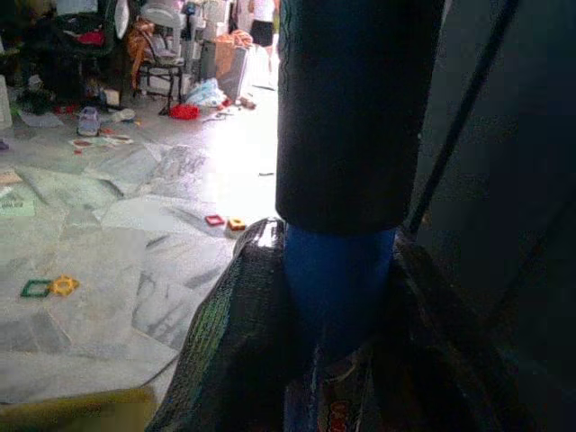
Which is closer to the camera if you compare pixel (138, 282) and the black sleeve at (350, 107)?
black sleeve at (350, 107)

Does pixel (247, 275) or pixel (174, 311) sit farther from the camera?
pixel (174, 311)

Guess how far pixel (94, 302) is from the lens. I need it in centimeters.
110.9

